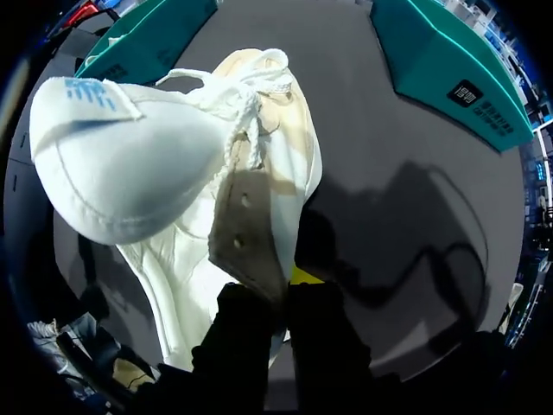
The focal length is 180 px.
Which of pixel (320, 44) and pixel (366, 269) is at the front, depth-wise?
Pixel (366, 269), I think.
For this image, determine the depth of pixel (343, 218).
It's 200 millimeters away.
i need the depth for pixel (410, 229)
About 190 millimeters.
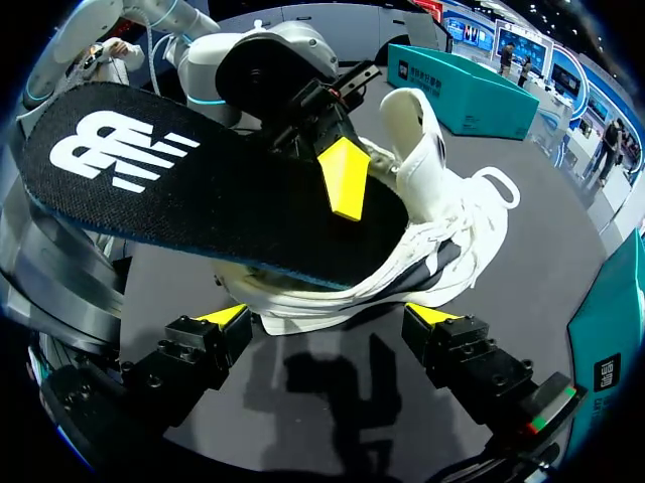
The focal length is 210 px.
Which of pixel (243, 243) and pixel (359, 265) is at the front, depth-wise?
Pixel (243, 243), I think.
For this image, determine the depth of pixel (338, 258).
It's 99 millimeters away.
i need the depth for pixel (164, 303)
About 195 millimeters.
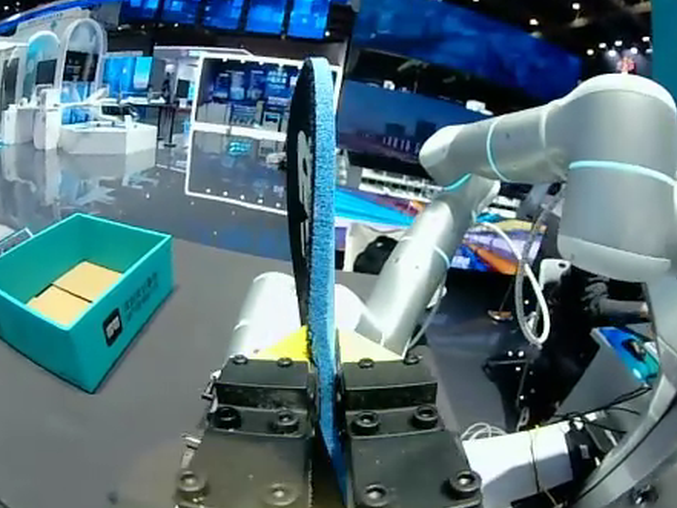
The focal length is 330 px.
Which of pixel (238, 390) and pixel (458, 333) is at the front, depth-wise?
Pixel (238, 390), I think.
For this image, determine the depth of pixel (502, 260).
It's 2493 millimeters away.
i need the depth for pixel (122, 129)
About 3989 millimeters.
